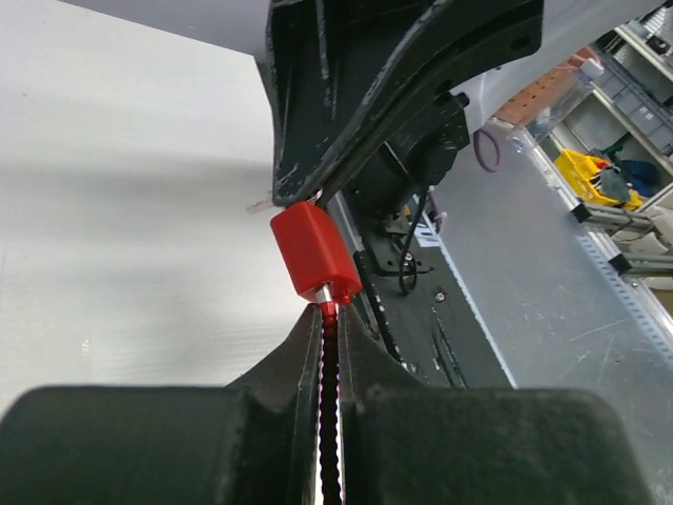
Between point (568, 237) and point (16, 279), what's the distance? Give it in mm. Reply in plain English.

The distance of point (568, 237) from point (16, 279) is about 719 millimeters.

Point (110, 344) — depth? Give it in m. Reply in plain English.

The distance from the camera to point (110, 344) is 0.261 meters.

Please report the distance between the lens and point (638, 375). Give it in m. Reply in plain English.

The z-distance from the camera to point (638, 375) is 0.519 meters.

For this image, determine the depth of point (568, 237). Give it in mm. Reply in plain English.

Point (568, 237) sits 672 millimeters from the camera.

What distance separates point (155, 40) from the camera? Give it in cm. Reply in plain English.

The depth of point (155, 40) is 47.8 centimeters.

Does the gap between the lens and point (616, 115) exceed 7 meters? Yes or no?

no

